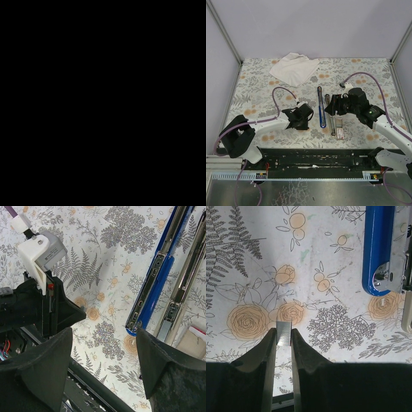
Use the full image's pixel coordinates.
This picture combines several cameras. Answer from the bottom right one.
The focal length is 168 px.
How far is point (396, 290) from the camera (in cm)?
13.9
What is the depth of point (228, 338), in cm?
16.4
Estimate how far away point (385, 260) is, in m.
0.147
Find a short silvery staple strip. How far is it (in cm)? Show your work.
Pixel: (284, 326)
Edges: (284, 321), (284, 346)
Size in pixels = 346 - 321 = 25 px
Real size ≈ 2.2 cm
Distance = focal length * real size / size in pixels = 168 * 2.2 / 25 = 14.8 cm
